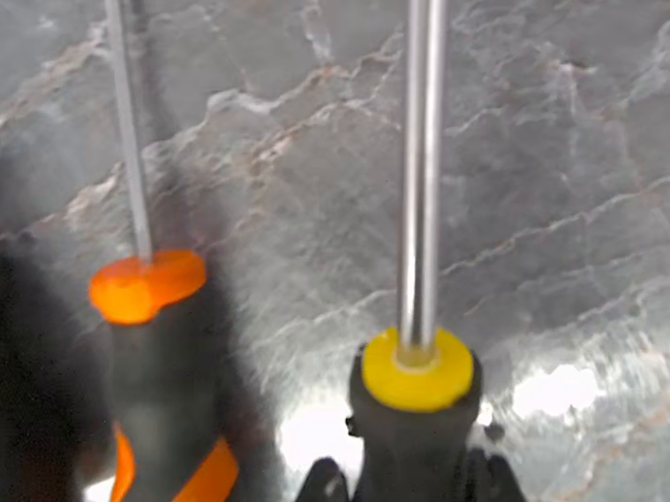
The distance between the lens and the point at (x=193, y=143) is 5 inches.
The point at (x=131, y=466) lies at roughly 5 inches from the camera.
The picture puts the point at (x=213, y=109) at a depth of 4 inches.
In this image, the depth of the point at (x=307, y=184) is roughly 5 inches.
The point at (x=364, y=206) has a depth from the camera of 5 inches.
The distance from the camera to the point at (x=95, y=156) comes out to 5 inches.
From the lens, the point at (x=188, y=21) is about 4 inches away.
